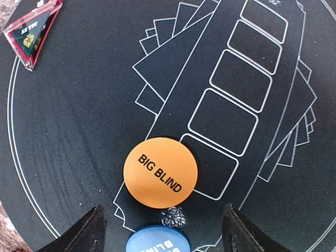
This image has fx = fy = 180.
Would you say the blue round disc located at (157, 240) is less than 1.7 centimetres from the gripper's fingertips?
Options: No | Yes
No
